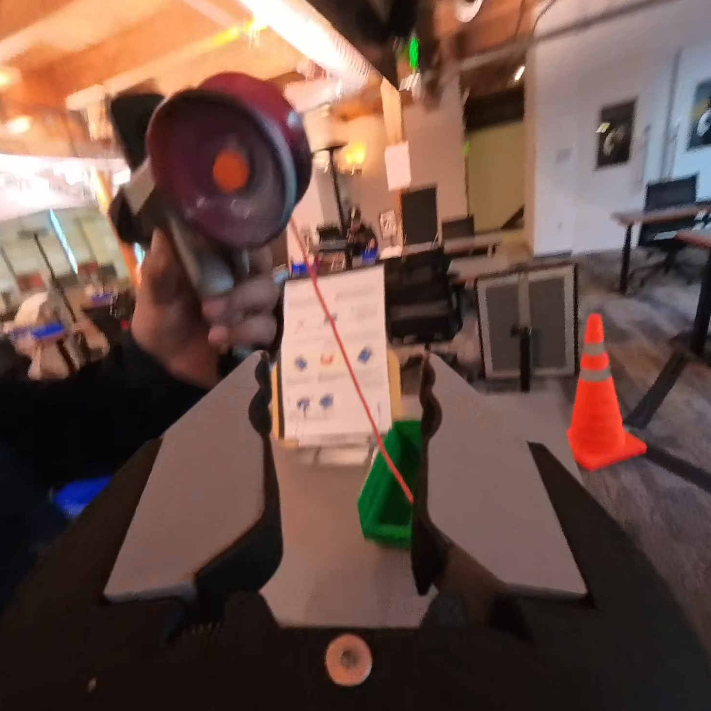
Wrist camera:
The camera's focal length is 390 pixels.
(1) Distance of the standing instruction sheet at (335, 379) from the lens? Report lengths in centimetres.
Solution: 98.9 cm.
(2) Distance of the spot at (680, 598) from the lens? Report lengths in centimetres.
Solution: 120.9 cm.
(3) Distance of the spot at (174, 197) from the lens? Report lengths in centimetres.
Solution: 15.6 cm.
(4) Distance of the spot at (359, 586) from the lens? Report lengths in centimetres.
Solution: 60.1 cm.
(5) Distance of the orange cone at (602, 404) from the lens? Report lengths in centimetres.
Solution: 179.6 cm.
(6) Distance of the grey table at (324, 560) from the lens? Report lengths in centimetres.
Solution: 66.5 cm.
